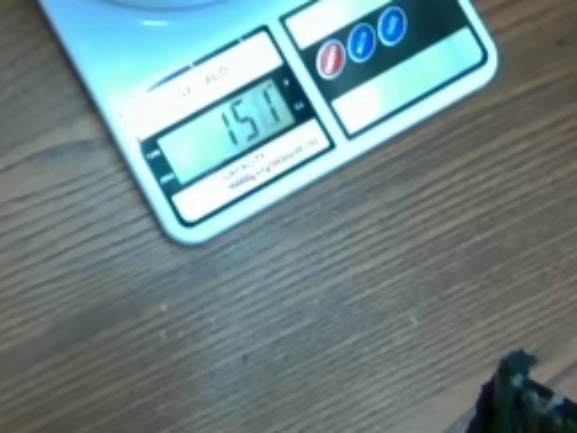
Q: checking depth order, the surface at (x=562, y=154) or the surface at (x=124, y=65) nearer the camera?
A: the surface at (x=124, y=65)
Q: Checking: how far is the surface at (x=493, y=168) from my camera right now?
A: 32.6 centimeters
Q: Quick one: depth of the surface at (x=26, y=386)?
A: 28.2 centimeters
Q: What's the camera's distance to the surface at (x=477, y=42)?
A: 31.5 centimeters
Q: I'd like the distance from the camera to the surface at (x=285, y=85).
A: 29.6 centimeters
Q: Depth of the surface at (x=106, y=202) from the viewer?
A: 29.6 centimeters
